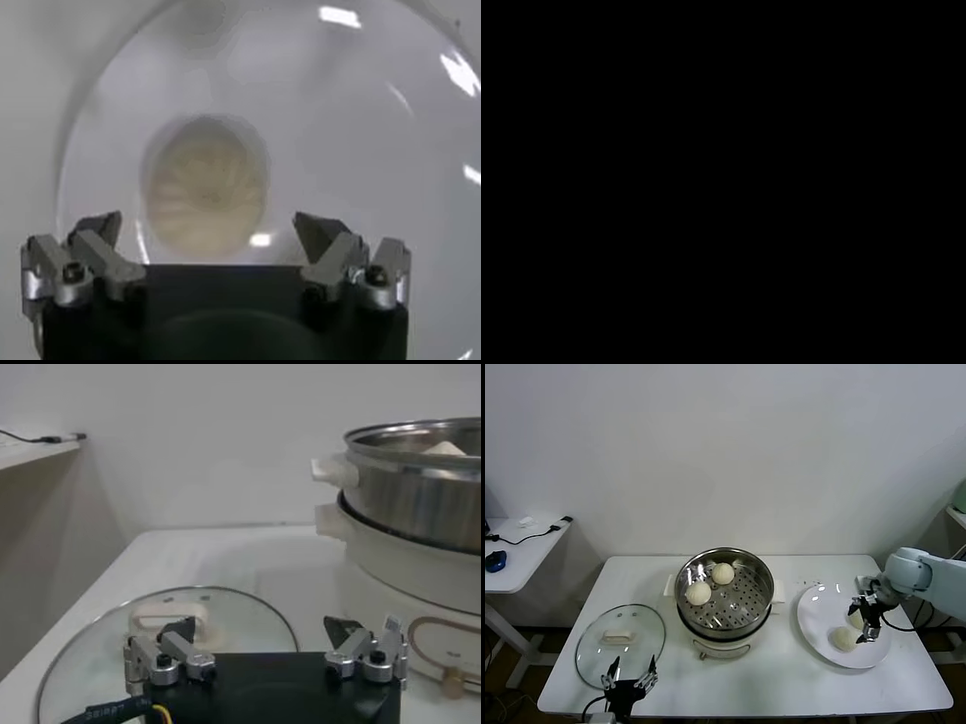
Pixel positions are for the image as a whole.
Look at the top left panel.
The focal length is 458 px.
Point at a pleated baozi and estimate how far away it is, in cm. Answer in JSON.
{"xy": [204, 183], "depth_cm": 32.0}
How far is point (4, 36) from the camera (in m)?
0.319
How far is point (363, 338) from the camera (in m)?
0.132
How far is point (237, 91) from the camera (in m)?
0.321
